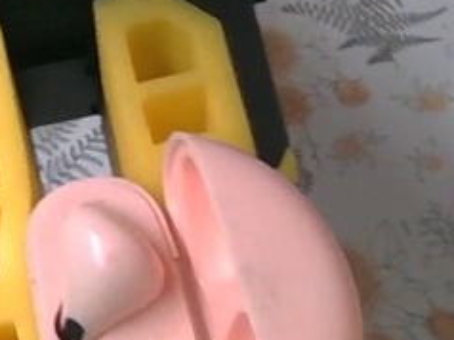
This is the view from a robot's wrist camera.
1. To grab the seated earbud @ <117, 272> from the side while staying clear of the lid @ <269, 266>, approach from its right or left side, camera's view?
left
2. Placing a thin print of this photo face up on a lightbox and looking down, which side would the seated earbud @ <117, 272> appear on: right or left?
left
